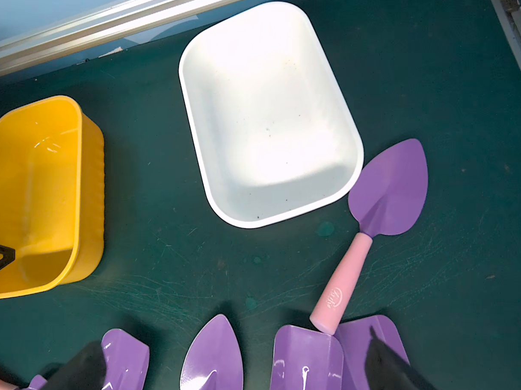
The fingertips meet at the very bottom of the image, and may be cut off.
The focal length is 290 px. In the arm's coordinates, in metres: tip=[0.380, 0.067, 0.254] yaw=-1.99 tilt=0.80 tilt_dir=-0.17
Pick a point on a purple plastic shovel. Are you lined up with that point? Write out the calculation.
Purple plastic shovel: at (388, 193)
Spot straight below the gripper: (285, 318)
Error right in the picture: about 0.119 m
Error up in the picture: about 0.124 m
Picture right, in the arm's axes = (cos(yaw), sin(yaw)) = (cos(-1.99), sin(-1.99)) = (-0.407, -0.913)
Picture up, in the arm's axes = (-sin(yaw), cos(yaw)) = (0.913, -0.407)
Move = error right * picture right + error up * picture up = 0.119 * (-0.407, -0.913) + 0.124 * (0.913, -0.407) = (0.065, -0.159) m
Goal = tip + move = (0.380, 0.067) + (0.065, -0.159) = (0.445, -0.092) m
Length of the move = sqrt(0.065^2 + (-0.159)^2) = 0.172 m
Lined up (within 0.02 m)? 0.172 >= 0.02, so no
